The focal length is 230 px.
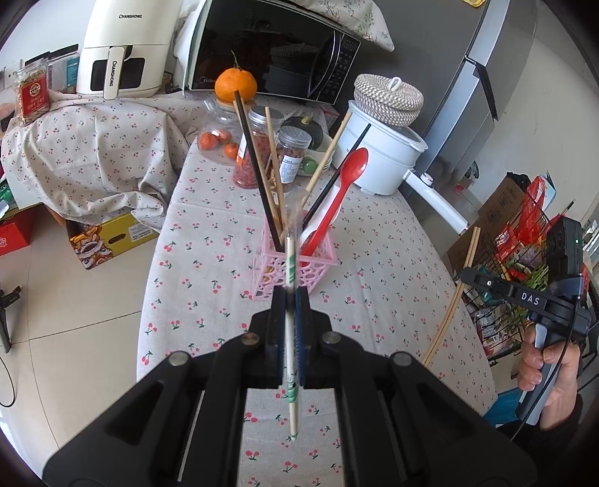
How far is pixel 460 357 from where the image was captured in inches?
11.52

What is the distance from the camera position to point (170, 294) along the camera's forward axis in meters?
0.248

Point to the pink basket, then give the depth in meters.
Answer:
(316, 272), 0.247 meters

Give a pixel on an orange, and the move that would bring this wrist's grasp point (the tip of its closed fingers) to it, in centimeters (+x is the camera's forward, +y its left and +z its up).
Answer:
(236, 84), offset (21.5, 9.6, 30.7)

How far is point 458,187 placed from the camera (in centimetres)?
203.0

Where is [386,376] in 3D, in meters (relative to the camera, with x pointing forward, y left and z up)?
(0.063, -0.033, -0.048)

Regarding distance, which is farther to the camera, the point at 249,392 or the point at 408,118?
the point at 408,118

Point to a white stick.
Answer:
[291,330]

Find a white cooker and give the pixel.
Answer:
(116, 49)

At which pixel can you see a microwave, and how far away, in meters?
(270, 53), 0.421 meters

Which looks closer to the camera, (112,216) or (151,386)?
(151,386)

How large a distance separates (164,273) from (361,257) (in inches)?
12.63

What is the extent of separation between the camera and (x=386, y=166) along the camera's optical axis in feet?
1.608

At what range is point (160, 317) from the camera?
0.736ft

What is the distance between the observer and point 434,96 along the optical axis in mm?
513

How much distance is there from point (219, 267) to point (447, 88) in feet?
2.542

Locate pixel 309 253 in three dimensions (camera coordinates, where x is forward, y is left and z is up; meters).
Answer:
(0.260, -0.023, -0.020)

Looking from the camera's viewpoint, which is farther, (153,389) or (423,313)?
(423,313)

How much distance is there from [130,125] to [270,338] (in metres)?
0.521

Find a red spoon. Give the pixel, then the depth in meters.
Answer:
(337,199), 0.246 meters

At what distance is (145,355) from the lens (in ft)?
0.618

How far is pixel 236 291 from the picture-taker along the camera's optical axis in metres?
0.285

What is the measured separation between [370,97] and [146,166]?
1.778 ft
